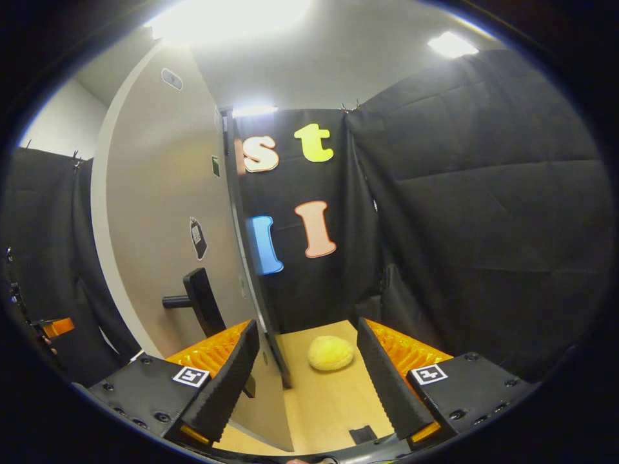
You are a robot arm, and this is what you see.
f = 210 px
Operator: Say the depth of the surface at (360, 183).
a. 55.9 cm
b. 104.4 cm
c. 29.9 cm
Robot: b
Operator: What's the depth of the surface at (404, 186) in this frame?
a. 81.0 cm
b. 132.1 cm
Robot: a
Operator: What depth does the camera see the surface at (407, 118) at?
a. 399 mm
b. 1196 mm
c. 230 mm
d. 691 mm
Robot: d
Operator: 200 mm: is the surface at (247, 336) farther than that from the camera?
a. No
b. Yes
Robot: a
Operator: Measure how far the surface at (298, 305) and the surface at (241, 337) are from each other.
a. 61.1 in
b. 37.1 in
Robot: b
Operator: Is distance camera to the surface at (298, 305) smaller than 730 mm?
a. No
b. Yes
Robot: a
